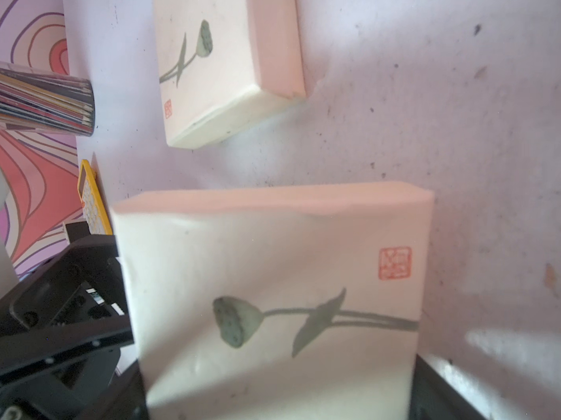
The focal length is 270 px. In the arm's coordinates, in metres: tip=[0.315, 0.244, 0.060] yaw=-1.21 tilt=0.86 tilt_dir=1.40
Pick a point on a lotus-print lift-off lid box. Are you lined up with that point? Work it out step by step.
Lotus-print lift-off lid box: pixel (227, 42)
Spot straight below the gripper: (280, 367)
Error right in the image ~ -0.045 m
Error up in the image ~ 0.125 m
Image right, in the arm's axes = (cos(yaw), sin(yaw)) = (cos(-1.21), sin(-1.21)) = (0.353, -0.936)
Image up, in the arm's axes = (-sin(yaw), cos(yaw)) = (0.936, 0.353)
Move = error right * image right + error up * image up = -0.045 * (0.353, -0.936) + 0.125 * (0.936, 0.353) = (0.101, 0.086) m
New position = tip + move = (0.315, 0.244) + (0.101, 0.086) = (0.416, 0.330) m
Length of the move = sqrt(0.101**2 + 0.086**2) = 0.133 m
Lined up (within 0.02 m)? 0.133 >= 0.02, so no
